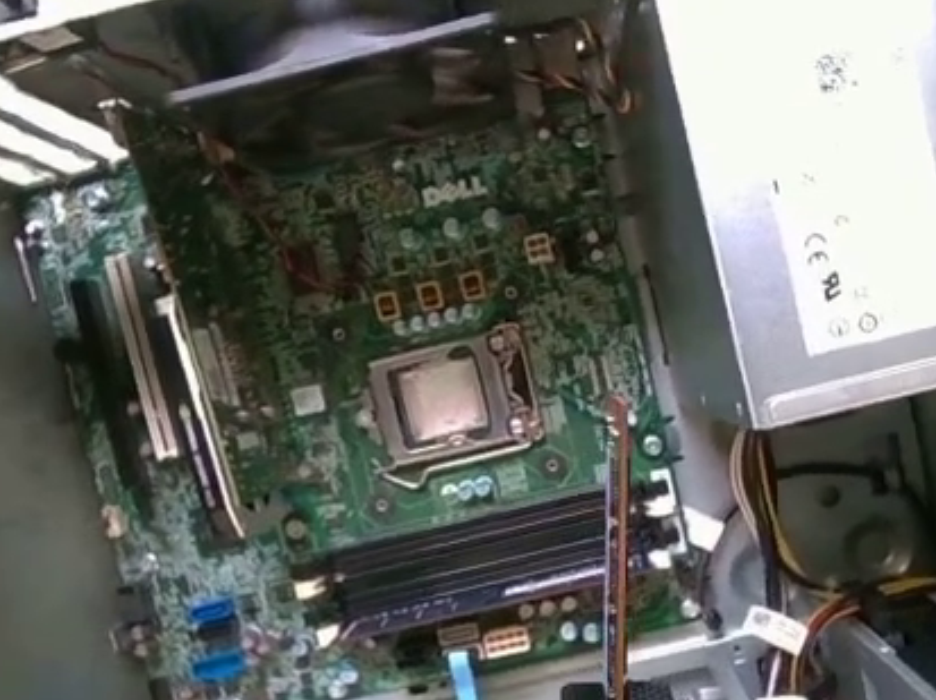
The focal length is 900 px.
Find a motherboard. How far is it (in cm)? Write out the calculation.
Pixel: (347, 365)
Endpoints: (85, 439), (641, 330)
Size in the image = sqrt((641 - 85)^2 + (439 - 330)^2) = 567 px
Real size: about 24.3 cm
Depth = focal length * real size / size in the image = 900 * 24.3 / 567 = 38.6 cm
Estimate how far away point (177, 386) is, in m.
0.37
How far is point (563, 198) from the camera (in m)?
0.37
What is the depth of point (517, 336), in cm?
37.4
